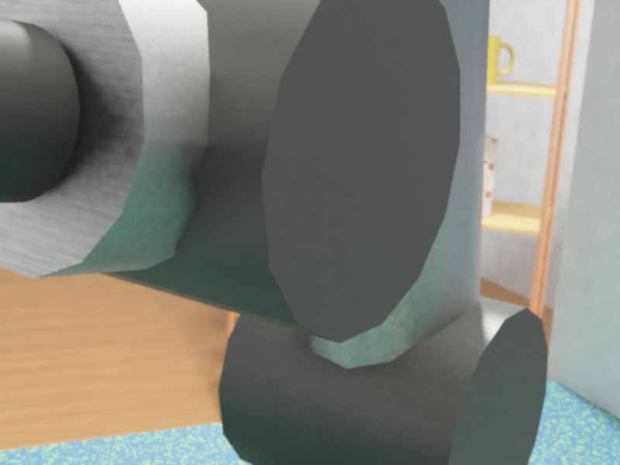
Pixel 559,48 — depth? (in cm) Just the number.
318.7
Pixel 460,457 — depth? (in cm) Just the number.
36.9
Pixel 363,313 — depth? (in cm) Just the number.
26.9
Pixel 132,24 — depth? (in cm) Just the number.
21.2
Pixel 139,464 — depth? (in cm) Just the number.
57.7
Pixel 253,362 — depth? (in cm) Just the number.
41.0
